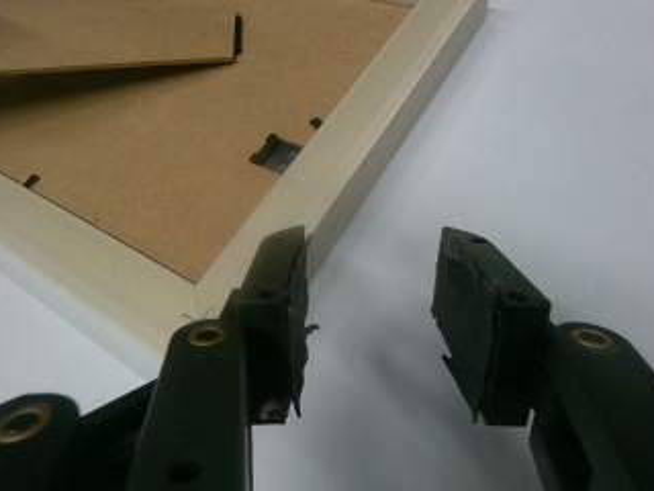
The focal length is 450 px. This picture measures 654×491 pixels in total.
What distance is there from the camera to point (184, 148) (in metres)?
0.179

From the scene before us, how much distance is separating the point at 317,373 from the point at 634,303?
95 mm

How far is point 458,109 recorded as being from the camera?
18.0 centimetres

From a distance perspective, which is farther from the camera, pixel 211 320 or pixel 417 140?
pixel 417 140

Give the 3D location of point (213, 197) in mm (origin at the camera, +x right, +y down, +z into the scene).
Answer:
(-42, -18, 164)

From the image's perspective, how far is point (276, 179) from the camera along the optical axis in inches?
6.42

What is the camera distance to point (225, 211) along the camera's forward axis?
0.159 meters

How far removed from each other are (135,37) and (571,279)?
0.199 m

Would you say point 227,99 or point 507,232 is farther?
point 227,99

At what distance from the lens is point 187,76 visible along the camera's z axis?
0.654 ft

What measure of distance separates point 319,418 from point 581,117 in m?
0.145

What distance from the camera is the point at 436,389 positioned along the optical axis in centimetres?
12.6

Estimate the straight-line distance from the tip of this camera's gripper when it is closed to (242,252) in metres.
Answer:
0.039

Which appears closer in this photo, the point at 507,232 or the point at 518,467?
the point at 518,467

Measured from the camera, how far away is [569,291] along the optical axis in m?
0.134

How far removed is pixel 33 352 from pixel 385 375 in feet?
0.406

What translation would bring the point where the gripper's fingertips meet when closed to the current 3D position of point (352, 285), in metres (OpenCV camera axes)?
(-0.001, 0.007, 0.036)

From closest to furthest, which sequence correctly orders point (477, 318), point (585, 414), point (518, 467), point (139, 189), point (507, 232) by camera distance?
point (585, 414) < point (477, 318) < point (518, 467) < point (507, 232) < point (139, 189)

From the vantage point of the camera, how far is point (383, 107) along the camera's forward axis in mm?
162

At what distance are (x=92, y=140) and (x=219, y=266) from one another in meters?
0.106

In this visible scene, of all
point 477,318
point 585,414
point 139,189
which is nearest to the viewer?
point 585,414

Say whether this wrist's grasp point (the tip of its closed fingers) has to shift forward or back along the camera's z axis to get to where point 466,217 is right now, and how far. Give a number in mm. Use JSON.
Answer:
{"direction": "forward", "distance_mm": 41}

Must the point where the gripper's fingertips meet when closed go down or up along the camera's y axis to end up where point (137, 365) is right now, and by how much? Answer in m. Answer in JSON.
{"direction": "down", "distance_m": 0.029}

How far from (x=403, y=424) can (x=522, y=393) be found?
0.055 metres

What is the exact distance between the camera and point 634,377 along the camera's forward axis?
59 millimetres

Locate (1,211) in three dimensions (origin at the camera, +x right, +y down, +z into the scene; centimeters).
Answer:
(-12.5, -1.3, 16.9)

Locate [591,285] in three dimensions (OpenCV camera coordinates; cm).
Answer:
(8.0, 1.2, 13.4)
